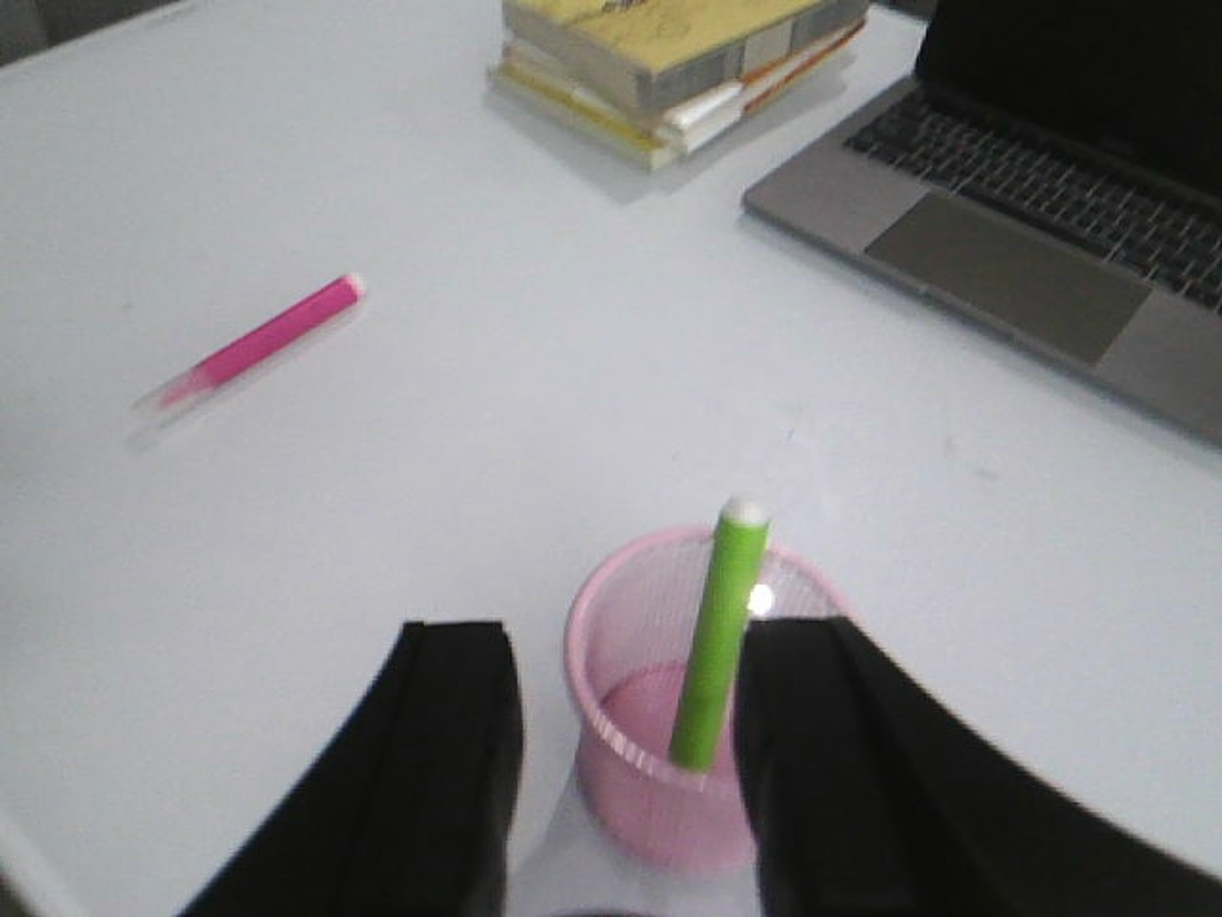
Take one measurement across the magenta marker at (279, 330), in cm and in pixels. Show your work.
True size ≈ 12.3 cm
Endpoints: (150, 414), (357, 281)
Size in the image = √((357 − 150)² + (414 − 281)²) = 246 px
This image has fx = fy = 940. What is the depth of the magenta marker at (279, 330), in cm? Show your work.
Distance from the camera = focal length × true size ÷ size in the image = 940 × 12.3 ÷ 246 = 47.0 cm
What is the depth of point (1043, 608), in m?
0.41
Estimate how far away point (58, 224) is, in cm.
54.9
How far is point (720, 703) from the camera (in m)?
0.30
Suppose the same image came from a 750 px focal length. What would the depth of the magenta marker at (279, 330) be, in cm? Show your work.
Distance from the camera = focal length × true size ÷ size in the image = 750 × 12.3 ÷ 246 = 37.5 cm
